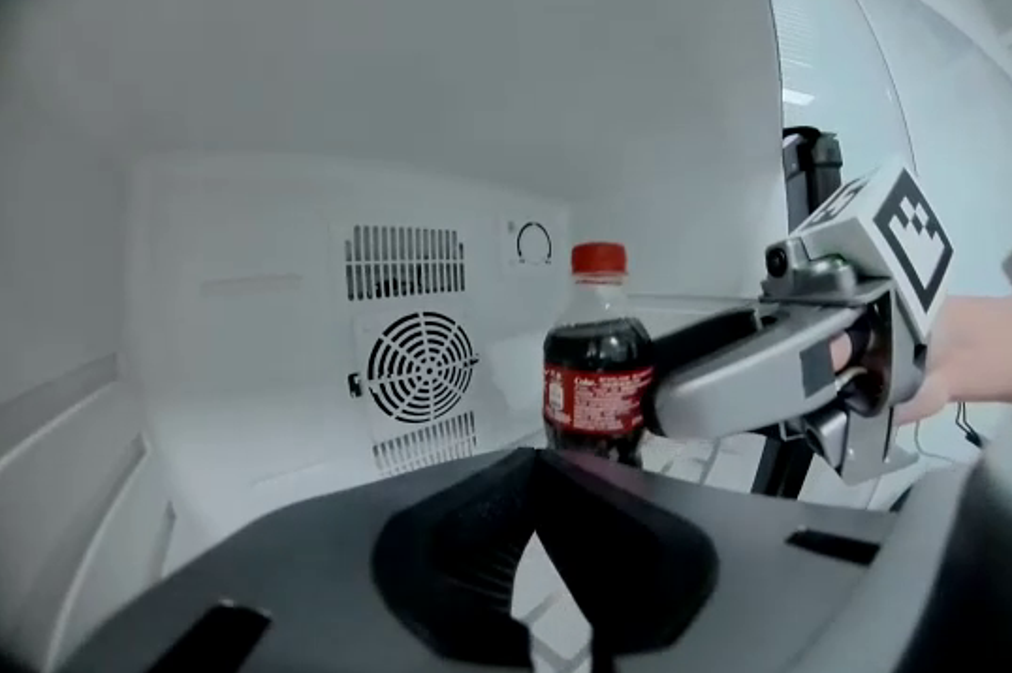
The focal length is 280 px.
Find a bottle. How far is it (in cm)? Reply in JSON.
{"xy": [599, 369], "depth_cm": 10.2}
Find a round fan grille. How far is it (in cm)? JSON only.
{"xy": [424, 359], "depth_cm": 19.7}
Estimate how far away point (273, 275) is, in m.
0.125
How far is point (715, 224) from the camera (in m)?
0.207
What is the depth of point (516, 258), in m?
0.259
